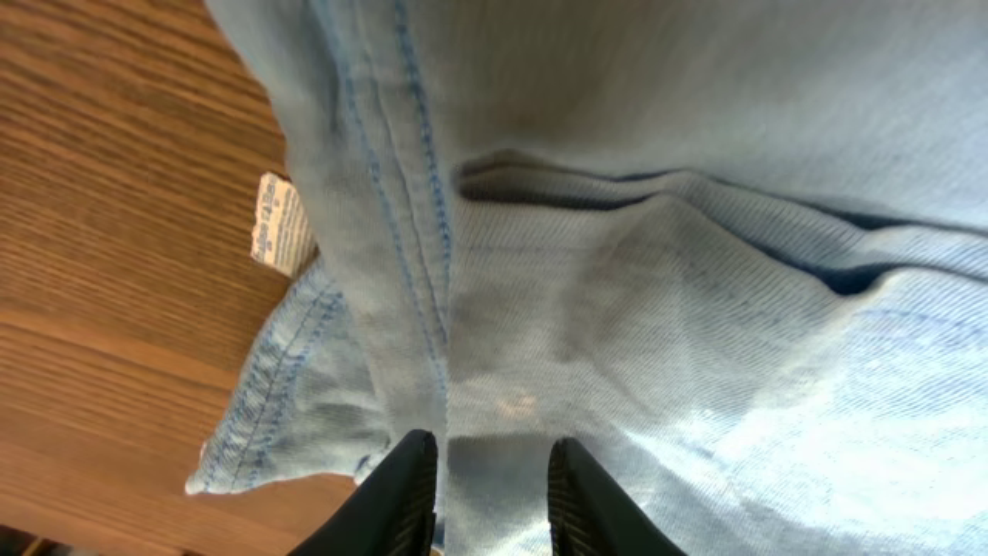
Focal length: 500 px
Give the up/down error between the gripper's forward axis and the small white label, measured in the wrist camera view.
2.7 cm up
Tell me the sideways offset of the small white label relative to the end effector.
4.9 cm to the left
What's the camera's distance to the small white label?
11.8 cm
